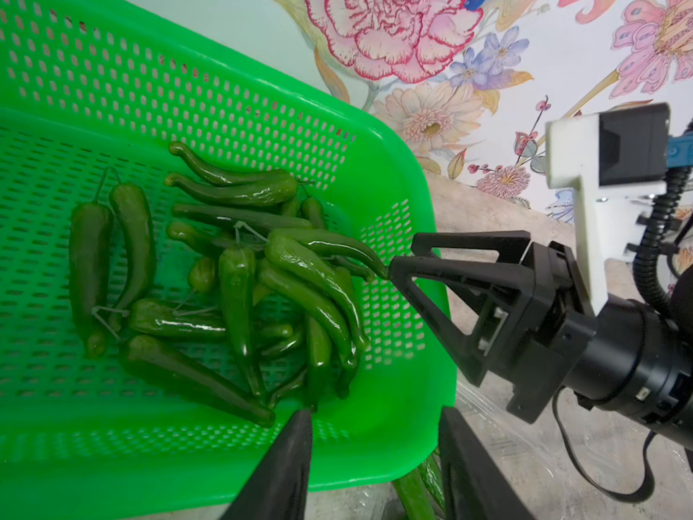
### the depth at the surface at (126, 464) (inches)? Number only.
5.2

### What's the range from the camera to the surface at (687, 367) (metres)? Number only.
0.132

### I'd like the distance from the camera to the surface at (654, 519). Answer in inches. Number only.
14.4

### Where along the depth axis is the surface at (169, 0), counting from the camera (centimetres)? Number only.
27.7

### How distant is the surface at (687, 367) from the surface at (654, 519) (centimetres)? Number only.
41.8

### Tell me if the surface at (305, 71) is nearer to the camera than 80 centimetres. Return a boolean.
true

